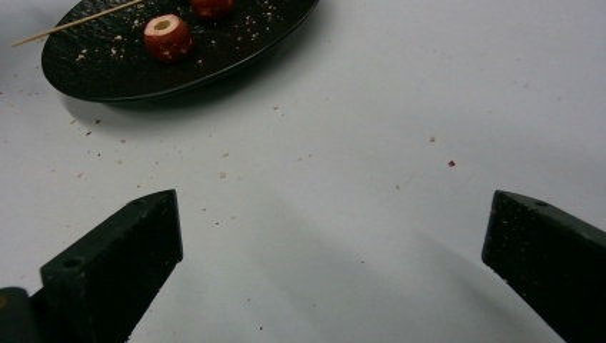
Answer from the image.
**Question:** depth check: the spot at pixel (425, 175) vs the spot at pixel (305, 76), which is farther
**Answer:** the spot at pixel (305, 76)

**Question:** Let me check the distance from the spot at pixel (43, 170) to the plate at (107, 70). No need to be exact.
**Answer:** approx. 3 inches

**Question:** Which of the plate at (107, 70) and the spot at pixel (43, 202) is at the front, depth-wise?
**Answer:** the spot at pixel (43, 202)

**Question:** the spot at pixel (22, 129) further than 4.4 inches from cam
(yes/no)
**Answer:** yes

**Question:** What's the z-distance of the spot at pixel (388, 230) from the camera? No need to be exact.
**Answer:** approx. 5 inches

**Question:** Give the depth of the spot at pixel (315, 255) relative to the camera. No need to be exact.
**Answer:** approx. 5 inches

